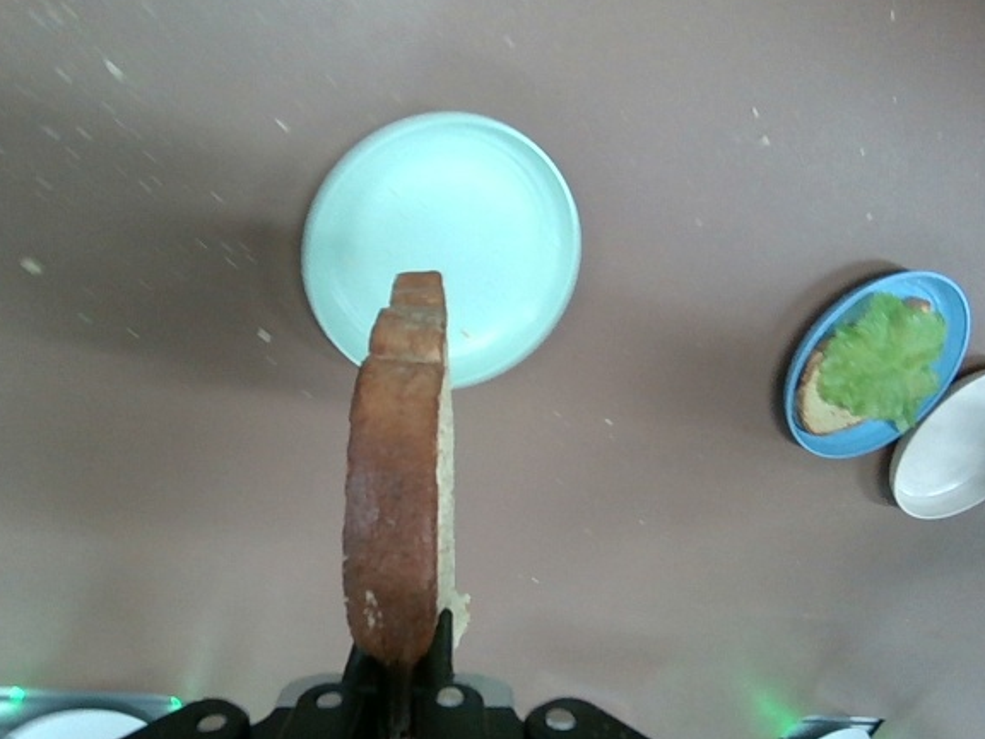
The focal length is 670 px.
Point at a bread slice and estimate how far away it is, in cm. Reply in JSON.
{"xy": [395, 491], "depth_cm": 12.7}
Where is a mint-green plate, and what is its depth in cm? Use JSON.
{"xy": [484, 202], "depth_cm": 47.6}
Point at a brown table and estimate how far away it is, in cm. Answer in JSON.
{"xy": [696, 628], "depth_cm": 80.8}
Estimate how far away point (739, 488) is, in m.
0.703
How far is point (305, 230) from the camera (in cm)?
45.6
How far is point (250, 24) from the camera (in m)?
0.392
